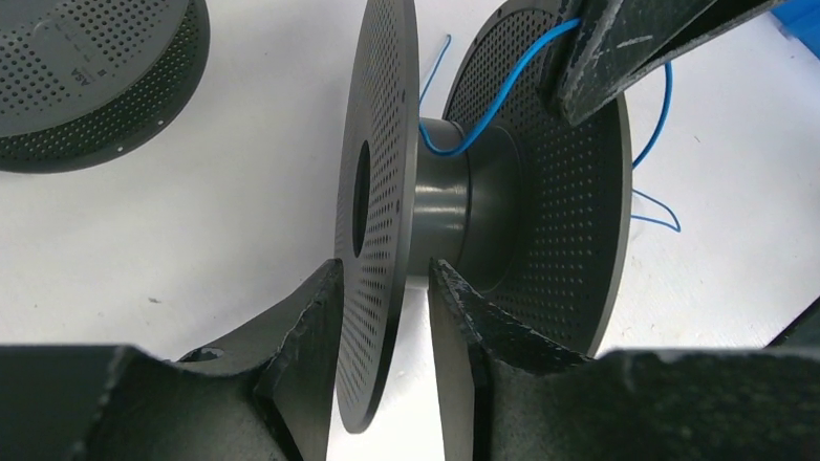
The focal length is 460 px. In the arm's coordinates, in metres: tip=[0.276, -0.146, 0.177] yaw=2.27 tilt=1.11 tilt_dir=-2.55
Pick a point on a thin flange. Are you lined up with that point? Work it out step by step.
Thin flange: pixel (383, 254)
Going straight down, the gripper lands at: (389, 271)
Error right in the picture ≈ -0.003 m
Error up in the picture ≈ 0.004 m
Picture right, in the arm's axes = (cos(yaw), sin(yaw)) = (cos(2.27), sin(2.27)) = (-0.644, 0.765)
Picture up, in the arm's axes = (-sin(yaw), cos(yaw)) = (-0.765, -0.644)
Move = error right * picture right + error up * picture up = -0.003 * (-0.644, 0.765) + 0.004 * (-0.765, -0.644) = (-0.001, -0.005) m
Target = tip + move = (0.276, -0.146) + (-0.001, -0.005) = (0.275, -0.151) m
Length of the move = sqrt((-0.001)^2 + (-0.005)^2) = 0.005 m
Lined up (within 0.02 m)? 0.005 < 0.02, so yes
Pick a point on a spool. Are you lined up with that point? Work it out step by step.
Spool: pixel (78, 31)
Going straight down, the gripper lands at: (389, 271)
Error right in the picture ≈ -0.146 m
Error up in the picture ≈ 0.128 m
Picture right, in the arm's axes = (cos(yaw), sin(yaw)) = (cos(2.27), sin(2.27)) = (-0.644, 0.765)
Picture up, in the arm's axes = (-sin(yaw), cos(yaw)) = (-0.765, -0.644)
Move = error right * picture right + error up * picture up = -0.146 * (-0.644, 0.765) + 0.128 * (-0.765, -0.644) = (-0.004, -0.194) m
Target = tip + move = (0.276, -0.146) + (-0.004, -0.194) = (0.272, -0.340) m
Length of the move = sqrt((-0.004)^2 + (-0.194)^2) = 0.194 m
Lined up (within 0.02 m)? 0.194 >= 0.02, so no
